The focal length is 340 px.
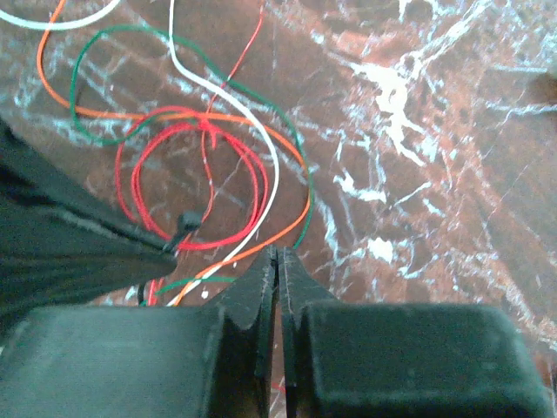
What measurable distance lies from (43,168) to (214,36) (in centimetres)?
17.5

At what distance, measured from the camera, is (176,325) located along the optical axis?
0.118ft

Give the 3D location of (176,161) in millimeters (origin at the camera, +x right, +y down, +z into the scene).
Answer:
(-64, -31, 210)

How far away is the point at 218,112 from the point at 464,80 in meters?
0.217

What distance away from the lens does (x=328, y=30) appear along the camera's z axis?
264 mm

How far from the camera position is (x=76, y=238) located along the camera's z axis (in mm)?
103

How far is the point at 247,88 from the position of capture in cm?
23.4

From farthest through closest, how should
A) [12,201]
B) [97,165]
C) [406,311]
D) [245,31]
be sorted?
1. [245,31]
2. [97,165]
3. [12,201]
4. [406,311]

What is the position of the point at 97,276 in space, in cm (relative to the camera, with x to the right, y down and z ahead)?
(-6.8, 2.4, 12.6)

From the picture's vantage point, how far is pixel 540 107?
313 mm

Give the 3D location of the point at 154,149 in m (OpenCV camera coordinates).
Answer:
(-0.077, -0.038, 0.208)

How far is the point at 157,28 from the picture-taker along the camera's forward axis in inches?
8.88

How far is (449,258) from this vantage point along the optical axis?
0.821ft

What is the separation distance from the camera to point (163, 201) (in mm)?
203

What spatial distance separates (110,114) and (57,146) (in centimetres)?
3.5

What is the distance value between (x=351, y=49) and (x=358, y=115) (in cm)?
5.7

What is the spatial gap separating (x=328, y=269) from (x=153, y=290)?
107 millimetres

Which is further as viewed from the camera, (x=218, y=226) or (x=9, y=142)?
(x=218, y=226)

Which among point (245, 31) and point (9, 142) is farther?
point (245, 31)

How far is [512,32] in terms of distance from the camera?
324mm

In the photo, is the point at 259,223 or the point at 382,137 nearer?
the point at 259,223

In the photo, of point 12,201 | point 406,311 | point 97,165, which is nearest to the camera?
point 406,311
